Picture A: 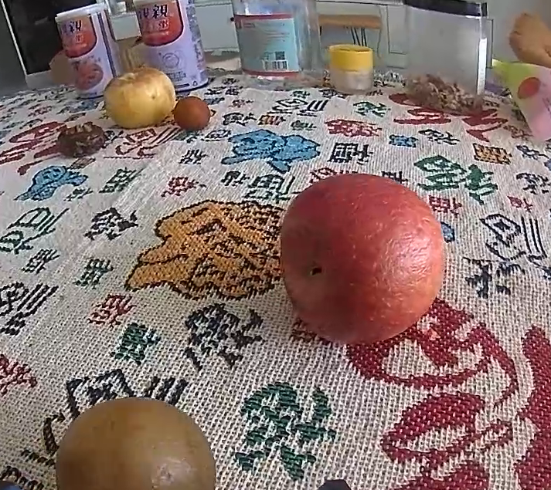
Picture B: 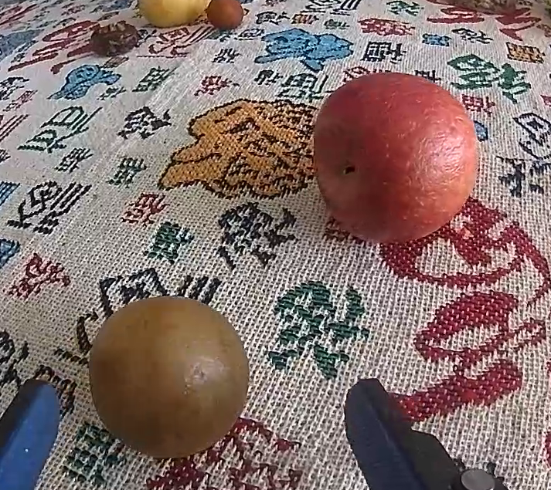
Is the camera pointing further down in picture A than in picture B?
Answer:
No
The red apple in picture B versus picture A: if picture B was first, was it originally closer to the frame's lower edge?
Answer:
No
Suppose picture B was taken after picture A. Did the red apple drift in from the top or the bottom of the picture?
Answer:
The bottom
